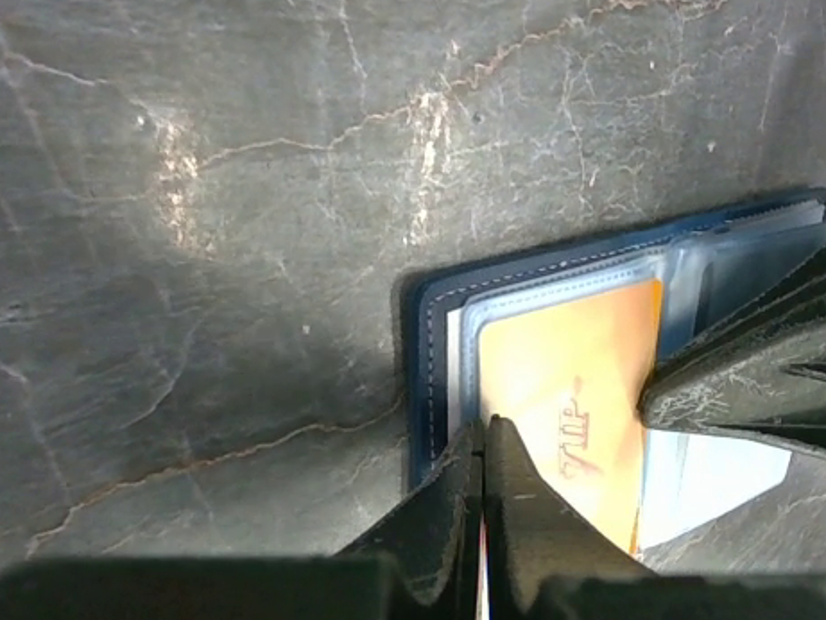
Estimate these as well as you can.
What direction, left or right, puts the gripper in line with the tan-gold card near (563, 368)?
right
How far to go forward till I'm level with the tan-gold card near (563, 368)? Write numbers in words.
nineteen millimetres
